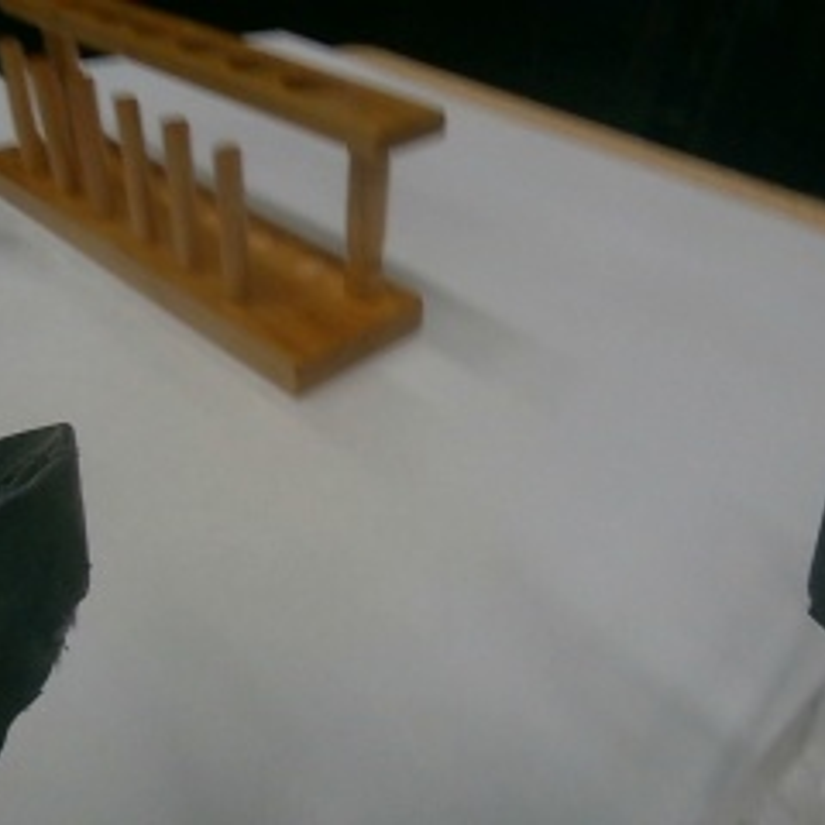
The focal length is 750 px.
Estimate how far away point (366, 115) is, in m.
0.236
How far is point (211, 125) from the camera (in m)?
0.464
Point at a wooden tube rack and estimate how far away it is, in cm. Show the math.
Position in the image: (297, 304)
Edges: (159, 302), (251, 46)
Size in pixels = sqrt((251 - 159)**2 + (302 - 46)**2) = 272 px
Physical size ~ 10.2 cm
Distance = focal length * physical size / size in pixels = 750 * 10.2 / 272 = 28.1 cm
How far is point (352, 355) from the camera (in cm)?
27.0
